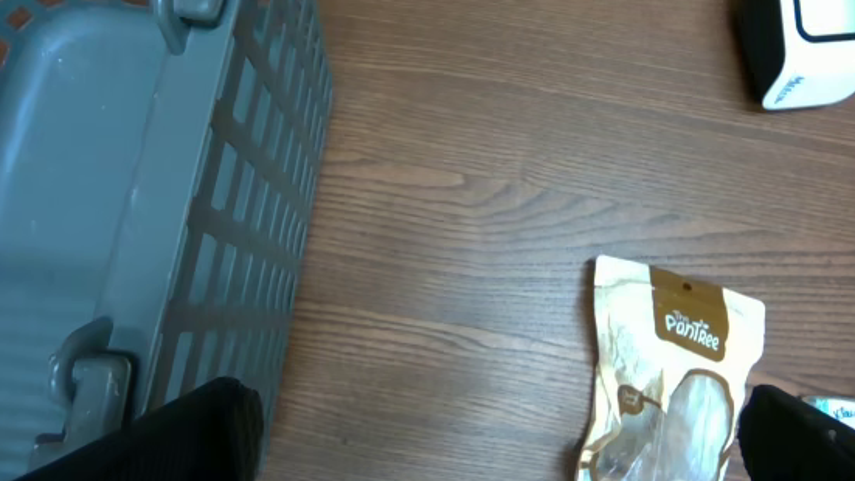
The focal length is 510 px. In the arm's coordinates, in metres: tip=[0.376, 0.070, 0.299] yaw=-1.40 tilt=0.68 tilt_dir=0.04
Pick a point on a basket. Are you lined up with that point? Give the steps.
Basket: pixel (168, 241)
Where the gripper would land, going straight down: (454, 357)
Offset right in the image ~ -0.091 m
Offset up in the image ~ 0.040 m
Image right, in the arm's axes = (cos(yaw), sin(yaw)) = (cos(-1.40), sin(-1.40)) = (0.170, -0.985)
Image up, in the arm's axes = (-sin(yaw), cos(yaw)) = (0.985, 0.170)
Move = offset right * image right + offset up * image up = -0.091 * (0.170, -0.985) + 0.040 * (0.985, 0.170) = (0.024, 0.096) m
Goal = tip + move = (0.376, 0.070) + (0.024, 0.096) = (0.400, 0.166) m
Distance to move = sqrt(0.024**2 + 0.096**2) = 0.099 m
Lined up (within 0.02 m)? 0.099 >= 0.02, so no
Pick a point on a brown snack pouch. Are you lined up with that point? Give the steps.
Brown snack pouch: pixel (681, 328)
Where the gripper would land, going straight down: (454, 357)
Offset right in the image ~ 0.166 m
Offset up in the image ~ 0.022 m
Image right, in the arm's axes = (cos(yaw), sin(yaw)) = (cos(-1.40), sin(-1.40)) = (0.170, -0.985)
Image up, in the arm's axes = (-sin(yaw), cos(yaw)) = (0.985, 0.170)
Move = offset right * image right + offset up * image up = 0.166 * (0.170, -0.985) + 0.022 * (0.985, 0.170) = (0.050, -0.160) m
Goal = tip + move = (0.376, 0.070) + (0.050, -0.160) = (0.426, -0.090) m
Distance to move = sqrt(0.050**2 + (-0.160)**2) = 0.168 m
Lined up (within 0.02 m)? 0.168 >= 0.02, so no
